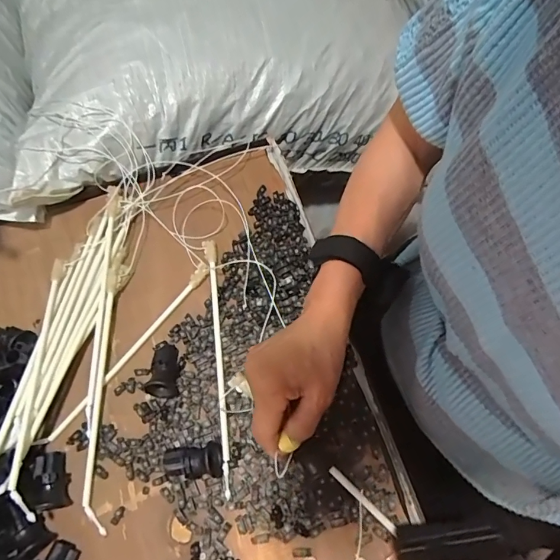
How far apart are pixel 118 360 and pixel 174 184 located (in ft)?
0.670

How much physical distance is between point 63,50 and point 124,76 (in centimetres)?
10.9

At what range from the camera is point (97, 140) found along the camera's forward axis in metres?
0.469

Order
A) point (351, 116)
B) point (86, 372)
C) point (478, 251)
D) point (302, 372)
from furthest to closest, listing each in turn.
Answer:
1. point (351, 116)
2. point (86, 372)
3. point (302, 372)
4. point (478, 251)

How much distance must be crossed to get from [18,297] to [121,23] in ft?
1.060

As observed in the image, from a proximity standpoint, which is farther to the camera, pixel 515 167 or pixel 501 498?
pixel 501 498

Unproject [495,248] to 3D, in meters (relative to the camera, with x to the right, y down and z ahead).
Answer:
(0.122, -0.018, 0.246)

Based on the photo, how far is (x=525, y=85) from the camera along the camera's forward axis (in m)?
0.210

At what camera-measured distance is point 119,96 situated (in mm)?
475

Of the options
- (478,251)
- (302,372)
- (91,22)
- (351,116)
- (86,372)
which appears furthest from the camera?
(351,116)

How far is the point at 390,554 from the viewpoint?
0.351m

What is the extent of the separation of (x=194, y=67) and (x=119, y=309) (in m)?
0.286

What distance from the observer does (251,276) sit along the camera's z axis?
457 millimetres

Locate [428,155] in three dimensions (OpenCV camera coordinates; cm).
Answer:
(13.5, -11.3, 39.5)

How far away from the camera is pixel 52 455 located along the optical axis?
15.58 inches

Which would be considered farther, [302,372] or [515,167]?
[302,372]

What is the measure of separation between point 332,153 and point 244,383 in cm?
39.8

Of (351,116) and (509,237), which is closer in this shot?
(509,237)

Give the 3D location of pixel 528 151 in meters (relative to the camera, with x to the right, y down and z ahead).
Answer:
(0.124, -0.064, 0.217)

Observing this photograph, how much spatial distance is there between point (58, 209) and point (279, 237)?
257 millimetres

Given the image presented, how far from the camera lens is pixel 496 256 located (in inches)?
9.72

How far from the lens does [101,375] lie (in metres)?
0.428

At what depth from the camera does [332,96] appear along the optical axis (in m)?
0.585
